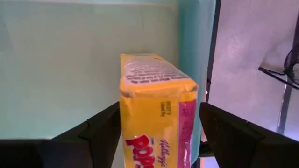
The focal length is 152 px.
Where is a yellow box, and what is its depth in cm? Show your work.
Position in the image: (156, 110)
Edge pixels: (120, 110), (195, 110)
Span in the image = 195 - 120 = 75 px
True span ≈ 3.8 cm
Distance = focal length × true span / span in the image = 152 × 3.8 / 75 = 7.7 cm
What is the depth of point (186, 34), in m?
0.18
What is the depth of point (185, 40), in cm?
18.3
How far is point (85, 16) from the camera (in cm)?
16.9
